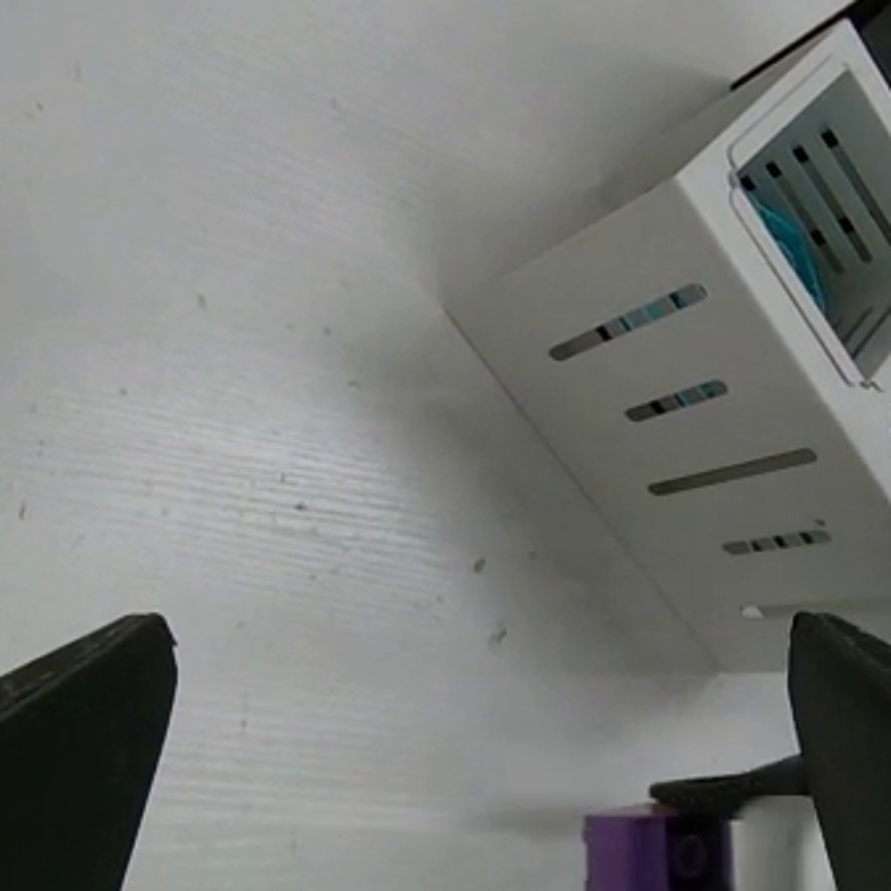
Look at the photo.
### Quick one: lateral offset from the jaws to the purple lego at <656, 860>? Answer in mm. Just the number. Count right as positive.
52

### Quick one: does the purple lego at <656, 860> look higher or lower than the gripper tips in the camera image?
lower

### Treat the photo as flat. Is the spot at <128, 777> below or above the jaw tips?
below

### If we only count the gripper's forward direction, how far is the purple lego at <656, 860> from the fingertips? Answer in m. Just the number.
0.045

